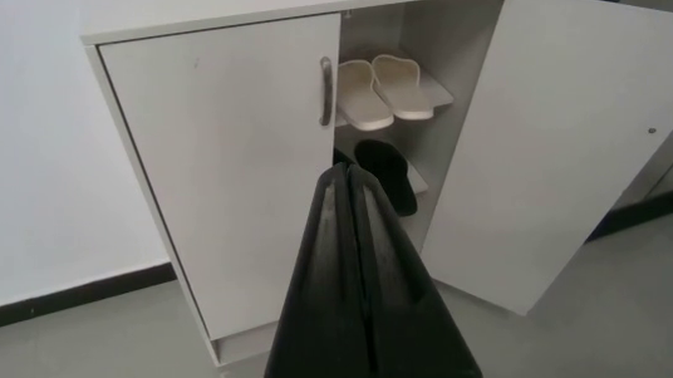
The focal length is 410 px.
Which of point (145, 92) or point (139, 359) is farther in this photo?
point (139, 359)

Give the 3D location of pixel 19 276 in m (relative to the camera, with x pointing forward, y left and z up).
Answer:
(0.807, 0.653, -0.181)

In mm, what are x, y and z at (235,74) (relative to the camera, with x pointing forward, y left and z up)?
(409, 101, 114)

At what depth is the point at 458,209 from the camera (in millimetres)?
720

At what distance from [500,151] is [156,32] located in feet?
1.592

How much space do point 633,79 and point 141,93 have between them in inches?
21.28

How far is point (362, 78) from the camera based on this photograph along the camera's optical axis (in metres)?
0.634

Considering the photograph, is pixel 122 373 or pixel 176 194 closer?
pixel 176 194

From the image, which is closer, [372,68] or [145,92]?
[145,92]

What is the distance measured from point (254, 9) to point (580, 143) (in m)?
0.456

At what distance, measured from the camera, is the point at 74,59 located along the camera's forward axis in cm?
58.5

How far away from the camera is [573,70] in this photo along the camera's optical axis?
1.688 ft

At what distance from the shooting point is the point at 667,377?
3.059ft

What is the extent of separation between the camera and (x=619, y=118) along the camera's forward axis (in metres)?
0.529

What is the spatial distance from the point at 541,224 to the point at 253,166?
46.7 cm

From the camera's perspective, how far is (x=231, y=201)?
0.522 meters

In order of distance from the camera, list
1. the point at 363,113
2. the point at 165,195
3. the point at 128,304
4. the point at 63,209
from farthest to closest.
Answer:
1. the point at 128,304
2. the point at 63,209
3. the point at 363,113
4. the point at 165,195

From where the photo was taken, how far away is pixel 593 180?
593 millimetres

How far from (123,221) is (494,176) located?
69.6cm

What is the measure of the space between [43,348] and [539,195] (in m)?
1.015

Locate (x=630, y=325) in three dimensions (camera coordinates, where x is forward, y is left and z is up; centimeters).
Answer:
(100.0, -69.2, -32.3)

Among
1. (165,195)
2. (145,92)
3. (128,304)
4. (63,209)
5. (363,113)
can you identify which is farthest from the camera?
(128,304)

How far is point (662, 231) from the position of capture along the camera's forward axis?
1.187 meters
